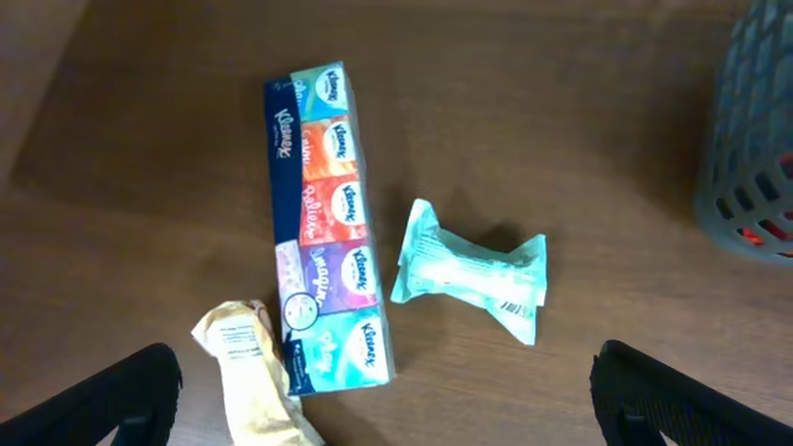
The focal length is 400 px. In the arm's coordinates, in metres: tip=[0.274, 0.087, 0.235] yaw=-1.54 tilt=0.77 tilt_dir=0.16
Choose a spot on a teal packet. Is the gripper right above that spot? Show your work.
Teal packet: at (477, 269)
Where the gripper would land: (432, 357)
Offset right in the picture ≈ 0.035 m
Offset up in the picture ≈ 0.062 m
Picture right, in the arm's axes = (cos(yaw), sin(yaw)) = (cos(-1.54), sin(-1.54)) = (0.031, -1.000)
Picture up, in the arm's axes = (-sin(yaw), cos(yaw)) = (1.000, 0.031)
Move = offset right × picture right + offset up × picture up = 0.035 × (0.031, -1.000) + 0.062 × (1.000, 0.031) = (0.063, -0.033) m
New position = tip + move = (0.274, 0.087) + (0.063, -0.033) = (0.337, 0.054) m
Distance to move = √(0.063² + (-0.033)²) = 0.071 m
Lined up (within 0.02 m)? 0.071 ≥ 0.02, so no
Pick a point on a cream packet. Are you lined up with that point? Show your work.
Cream packet: at (248, 371)
Where the gripper would land: (432, 357)
Offset right in the picture ≈ -0.125 m
Offset up in the picture ≈ -0.010 m
Picture right, in the arm's axes = (cos(yaw), sin(yaw)) = (cos(-1.54), sin(-1.54)) = (0.031, -1.000)
Picture up, in the arm's axes = (-sin(yaw), cos(yaw)) = (1.000, 0.031)
Move = offset right × picture right + offset up × picture up = -0.125 × (0.031, -1.000) + (-0.010) × (1.000, 0.031) = (-0.014, 0.125) m
New position = tip + move = (0.274, 0.087) + (-0.014, 0.125) = (0.260, 0.212) m
Distance to move = √((-0.014)² + 0.125²) = 0.126 m
Lined up (within 0.02 m)? 0.126 ≥ 0.02, so no
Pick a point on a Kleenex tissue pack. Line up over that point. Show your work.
Kleenex tissue pack: at (325, 223)
Where the gripper would land: (432, 357)
Offset right in the picture ≈ -0.080 m
Offset up in the picture ≈ 0.099 m
Picture right, in the arm's axes = (cos(yaw), sin(yaw)) = (cos(-1.54), sin(-1.54)) = (0.031, -1.000)
Picture up, in the arm's axes = (-sin(yaw), cos(yaw)) = (1.000, 0.031)
Move = offset right × picture right + offset up × picture up = -0.080 × (0.031, -1.000) + 0.099 × (1.000, 0.031) = (0.097, 0.083) m
New position = tip + move = (0.274, 0.087) + (0.097, 0.083) = (0.371, 0.170) m
Distance to move = √(0.097² + 0.083²) = 0.128 m
Lined up to begin with (within 0.02 m)? 0.128 ≥ 0.02, so no
